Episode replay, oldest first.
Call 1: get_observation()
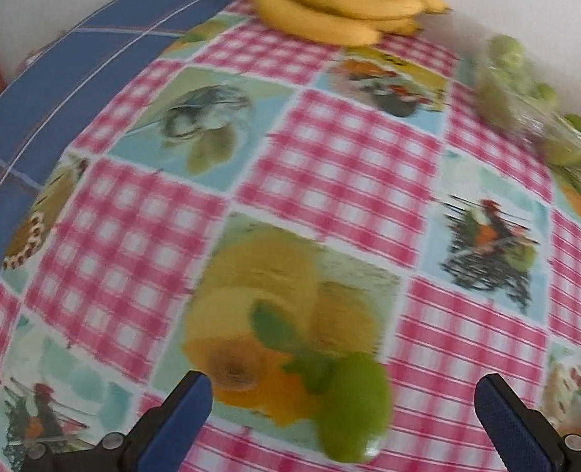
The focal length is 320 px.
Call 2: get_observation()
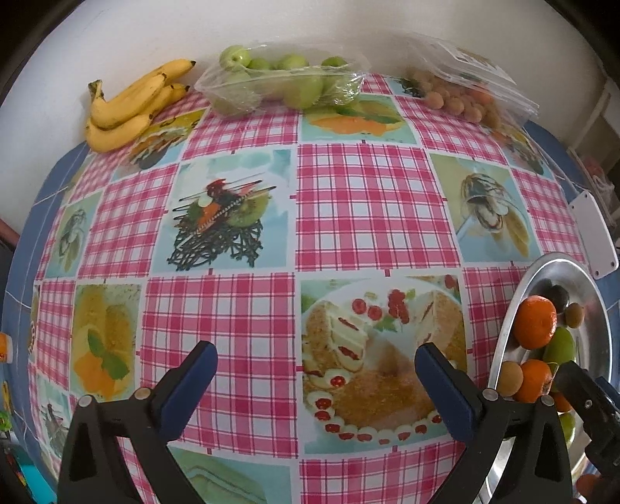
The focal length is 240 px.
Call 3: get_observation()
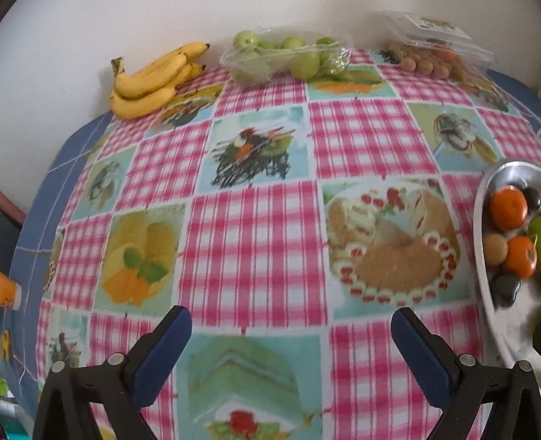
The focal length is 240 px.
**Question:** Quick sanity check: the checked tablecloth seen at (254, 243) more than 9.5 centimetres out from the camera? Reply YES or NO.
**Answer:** YES

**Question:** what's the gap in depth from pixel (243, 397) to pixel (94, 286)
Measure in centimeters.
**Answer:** The difference in camera distance, pixel (94, 286) minus pixel (243, 397), is 7.7 centimetres.

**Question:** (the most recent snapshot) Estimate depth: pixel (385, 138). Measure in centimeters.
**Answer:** Along the camera's viewing axis, pixel (385, 138) is 21.9 centimetres out.

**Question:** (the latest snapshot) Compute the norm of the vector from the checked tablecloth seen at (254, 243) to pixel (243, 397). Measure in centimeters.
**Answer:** Straight-line distance, the checked tablecloth seen at (254, 243) to pixel (243, 397): 12.0 centimetres.

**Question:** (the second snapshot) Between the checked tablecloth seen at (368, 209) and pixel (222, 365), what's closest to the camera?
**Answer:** Of the checked tablecloth seen at (368, 209) and pixel (222, 365), the shallower in depth is pixel (222, 365).

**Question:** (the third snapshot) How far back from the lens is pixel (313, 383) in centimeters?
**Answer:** The picture puts pixel (313, 383) at a depth of 13.2 centimetres.

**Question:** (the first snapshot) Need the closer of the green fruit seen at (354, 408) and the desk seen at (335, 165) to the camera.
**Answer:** Measured from the camera, the closer of the green fruit seen at (354, 408) and the desk seen at (335, 165) is the green fruit.

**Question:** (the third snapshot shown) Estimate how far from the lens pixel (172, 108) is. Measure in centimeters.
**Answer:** The camera sees pixel (172, 108) at a depth of 34.9 centimetres.

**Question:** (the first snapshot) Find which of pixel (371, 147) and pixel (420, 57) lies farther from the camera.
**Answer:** Between pixel (420, 57) and pixel (371, 147), the one that lies farther from the camera is pixel (420, 57).

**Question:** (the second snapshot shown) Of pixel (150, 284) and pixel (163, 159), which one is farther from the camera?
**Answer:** Of pixel (163, 159) and pixel (150, 284), the more remote from the camera is pixel (163, 159).

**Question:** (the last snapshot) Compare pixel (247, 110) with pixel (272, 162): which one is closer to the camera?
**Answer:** Comparing pixel (247, 110) and pixel (272, 162), the smaller distance from the camera belongs to pixel (272, 162).

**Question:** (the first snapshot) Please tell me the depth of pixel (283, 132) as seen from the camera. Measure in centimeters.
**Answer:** The depth of pixel (283, 132) is 22.6 centimetres.

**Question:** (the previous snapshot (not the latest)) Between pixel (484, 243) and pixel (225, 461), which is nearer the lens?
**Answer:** Between pixel (225, 461) and pixel (484, 243), the one more in the foreground is pixel (225, 461).

